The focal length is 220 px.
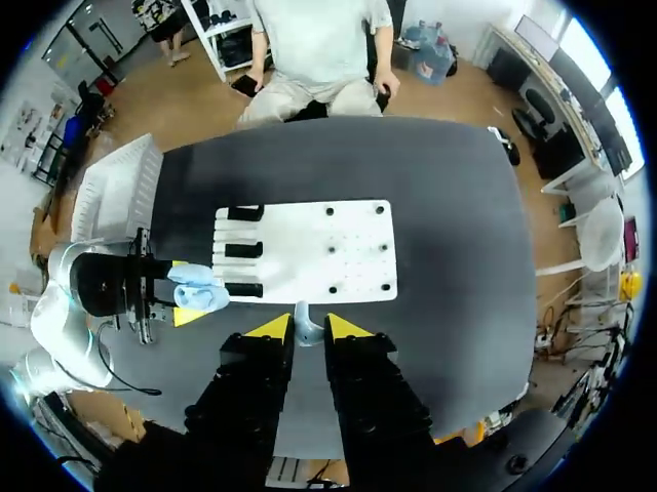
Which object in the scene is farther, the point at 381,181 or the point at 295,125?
the point at 295,125

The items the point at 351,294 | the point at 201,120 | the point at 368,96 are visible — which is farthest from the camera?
the point at 201,120

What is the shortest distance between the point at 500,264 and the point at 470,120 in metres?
1.65

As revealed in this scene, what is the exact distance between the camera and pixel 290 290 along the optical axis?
323 mm

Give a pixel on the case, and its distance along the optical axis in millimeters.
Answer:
(199, 291), 164 millimeters

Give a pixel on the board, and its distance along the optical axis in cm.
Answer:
[309,251], 33.3 cm

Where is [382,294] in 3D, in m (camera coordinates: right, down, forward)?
(0.100, 0.084, 0.313)

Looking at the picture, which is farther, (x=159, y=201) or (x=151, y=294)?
(x=159, y=201)

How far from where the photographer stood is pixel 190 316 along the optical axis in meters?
0.17

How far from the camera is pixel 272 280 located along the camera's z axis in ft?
1.07

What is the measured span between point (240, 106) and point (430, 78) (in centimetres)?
158.6

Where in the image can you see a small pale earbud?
(302, 319)

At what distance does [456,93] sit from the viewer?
131.1 cm

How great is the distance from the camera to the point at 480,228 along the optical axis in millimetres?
329

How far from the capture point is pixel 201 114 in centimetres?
139.6

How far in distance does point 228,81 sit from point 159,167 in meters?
1.72

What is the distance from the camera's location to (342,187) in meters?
0.36

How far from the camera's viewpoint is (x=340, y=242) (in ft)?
1.09

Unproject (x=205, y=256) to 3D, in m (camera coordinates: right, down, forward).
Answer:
(-0.196, 0.031, 0.349)

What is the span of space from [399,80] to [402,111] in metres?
0.42
